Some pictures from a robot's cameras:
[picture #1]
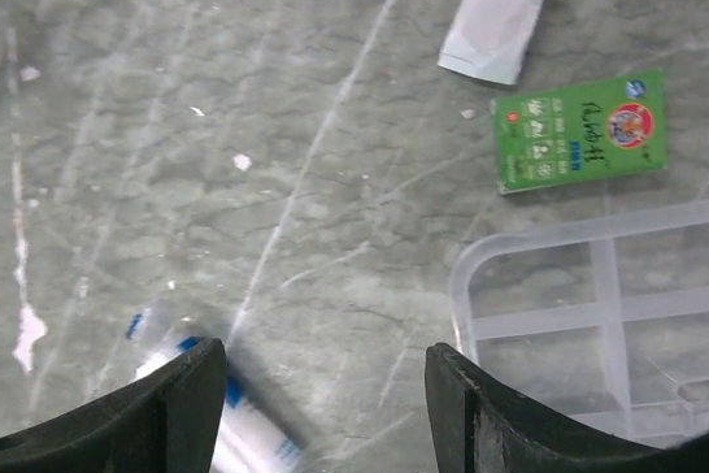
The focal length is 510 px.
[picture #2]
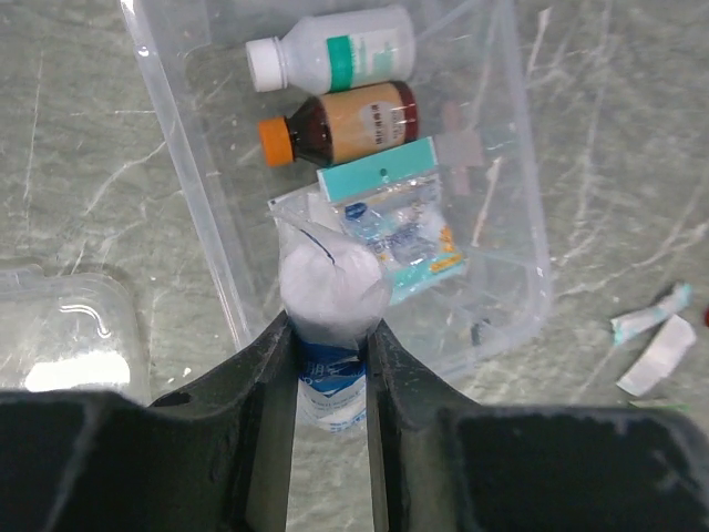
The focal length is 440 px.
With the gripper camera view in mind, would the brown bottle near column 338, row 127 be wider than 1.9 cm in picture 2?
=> Yes.
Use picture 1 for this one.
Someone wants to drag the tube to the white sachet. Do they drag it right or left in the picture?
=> right
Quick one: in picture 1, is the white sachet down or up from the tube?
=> up
